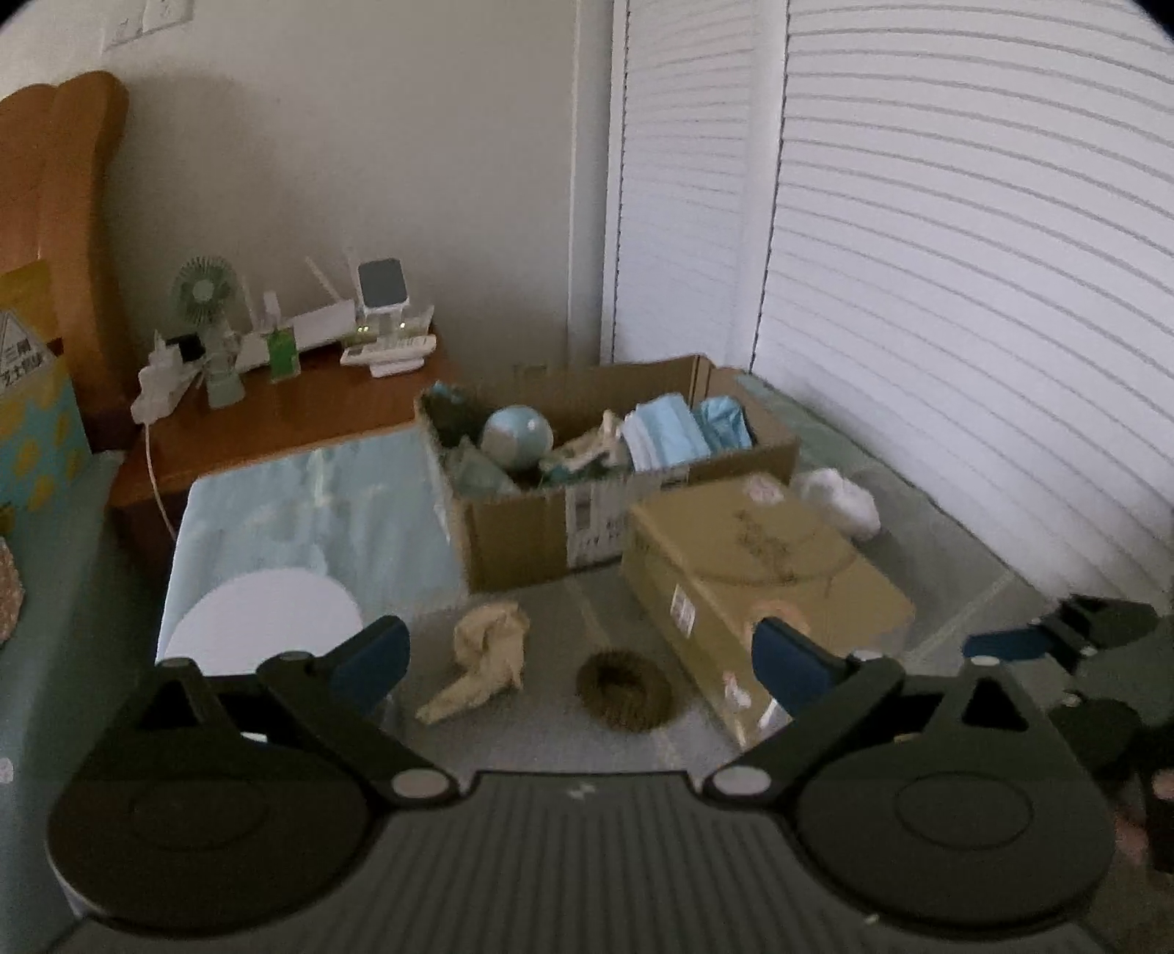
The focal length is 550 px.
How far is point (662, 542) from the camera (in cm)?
26.3
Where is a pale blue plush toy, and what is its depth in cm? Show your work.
Position in the image: (515, 439)
Opposite edges: (493, 460), (539, 414)
Apparent size = sqrt((539 - 493)**2 + (460 - 414)**2) = 65 px
Physical size ~ 4.4 cm
Depth = focal length * physical size / apparent size = 550 * 4.4 / 65 = 37.2 cm
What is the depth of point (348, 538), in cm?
34.4
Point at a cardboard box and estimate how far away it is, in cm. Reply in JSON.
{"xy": [511, 541], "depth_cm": 28.8}
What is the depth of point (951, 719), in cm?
6.5
